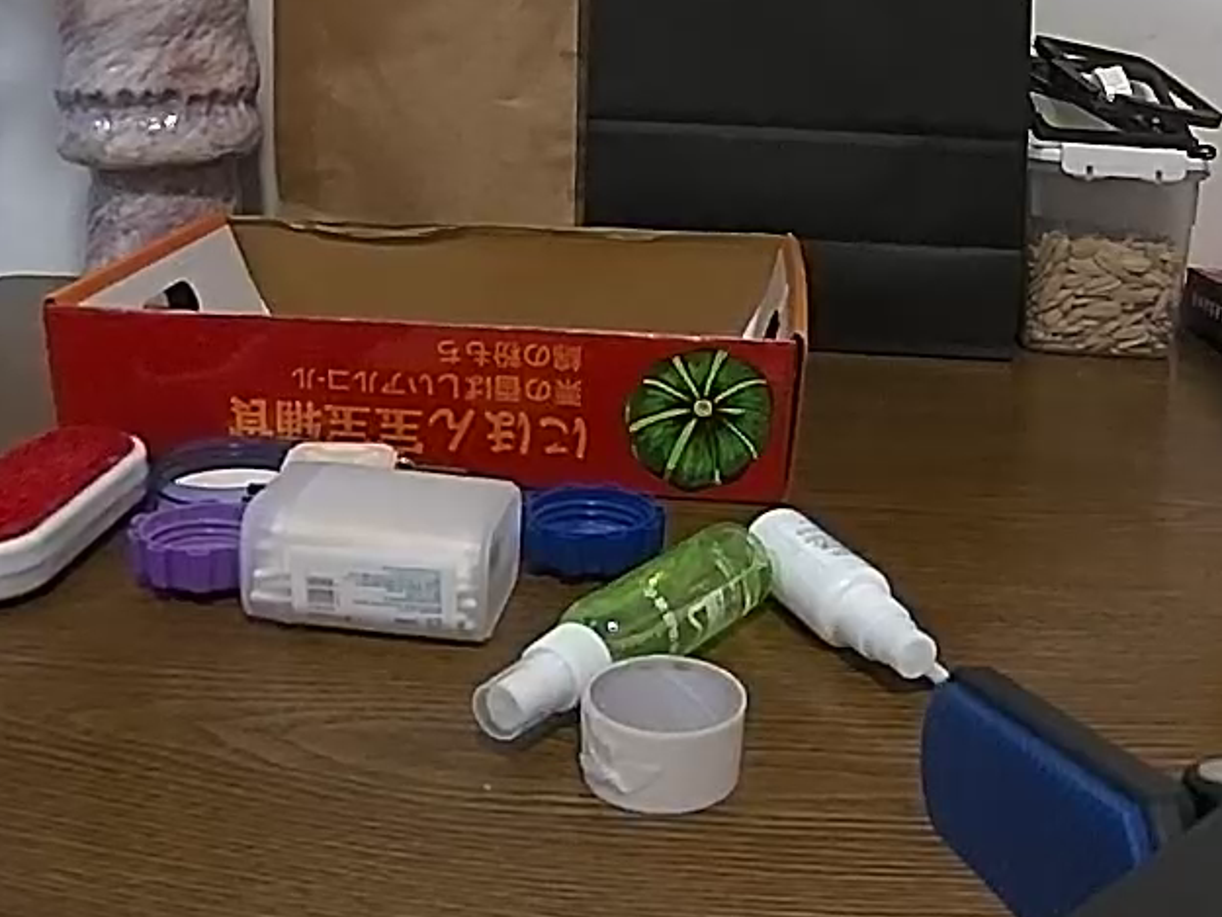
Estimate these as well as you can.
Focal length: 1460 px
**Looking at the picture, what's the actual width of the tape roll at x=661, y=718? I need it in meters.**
0.044m

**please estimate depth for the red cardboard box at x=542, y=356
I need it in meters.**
0.588m

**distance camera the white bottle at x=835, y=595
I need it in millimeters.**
455mm

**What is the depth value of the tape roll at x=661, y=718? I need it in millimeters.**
401mm

